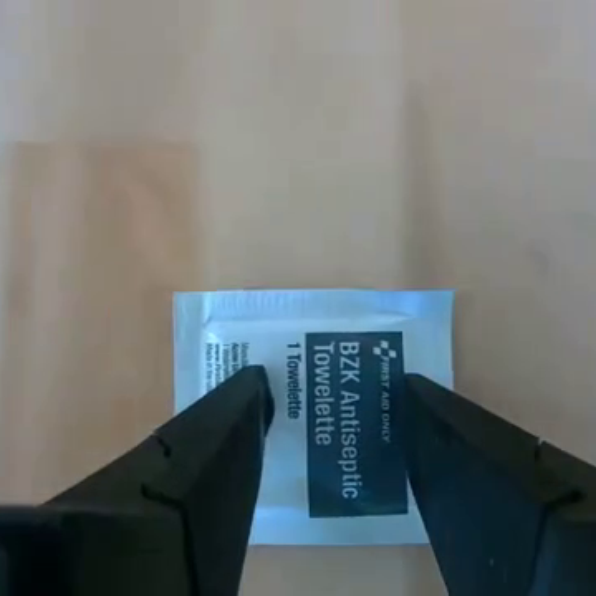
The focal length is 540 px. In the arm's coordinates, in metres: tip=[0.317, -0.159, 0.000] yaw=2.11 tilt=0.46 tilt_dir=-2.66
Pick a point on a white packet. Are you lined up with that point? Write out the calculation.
White packet: pixel (333, 340)
Going straight down, the gripper lands at: (324, 396)
Offset right in the image ≈ 0.001 m
Offset up in the image ≈ 0.011 m
Image right, in the arm's axes = (cos(yaw), sin(yaw)) = (cos(2.11), sin(2.11)) = (-0.513, 0.858)
Image up, in the arm's axes = (-sin(yaw), cos(yaw)) = (-0.858, -0.513)
Move = offset right × image right + offset up × image up = 0.001 × (-0.513, 0.858) + 0.011 × (-0.858, -0.513) = (-0.010, -0.005) m
New position = tip + move = (0.317, -0.159) + (-0.010, -0.005) = (0.307, -0.164) m
Distance to move = √((-0.010)² + (-0.005)²) = 0.011 m
Lined up (within 0.02 m)? 0.011 < 0.02, so yes
